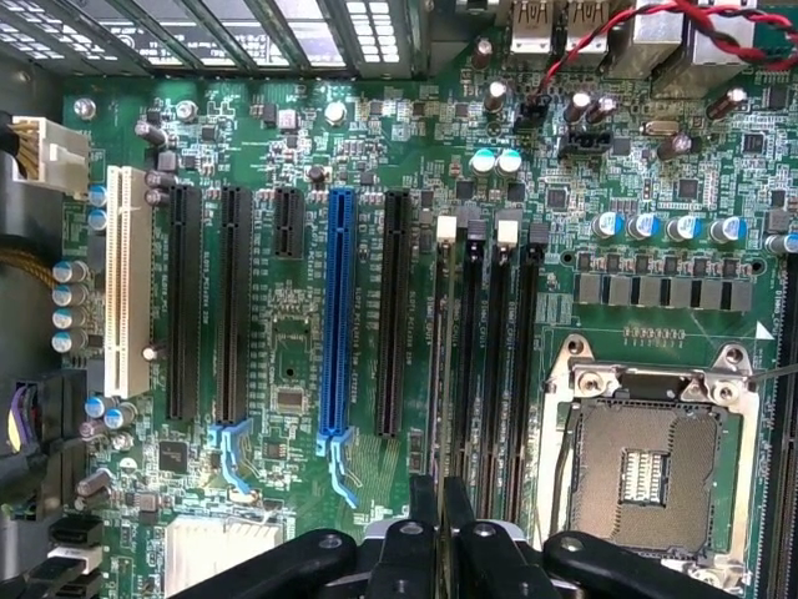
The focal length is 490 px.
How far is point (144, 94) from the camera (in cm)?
19.1
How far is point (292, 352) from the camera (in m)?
0.192
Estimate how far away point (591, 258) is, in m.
0.180
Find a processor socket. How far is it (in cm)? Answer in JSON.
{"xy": [648, 462], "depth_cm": 18.2}
